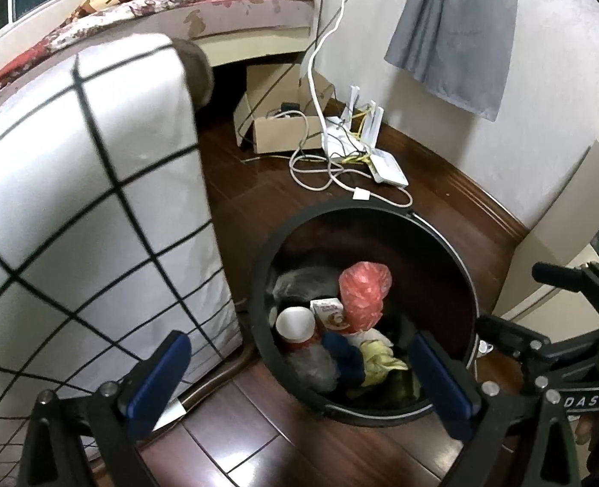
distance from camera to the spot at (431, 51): 42 cm
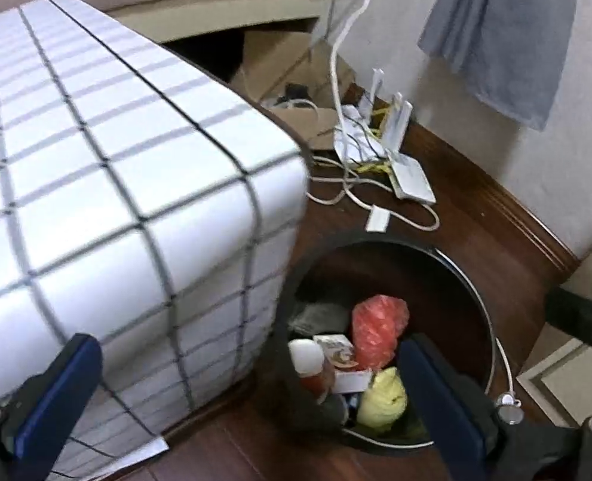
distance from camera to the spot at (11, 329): 9 cm
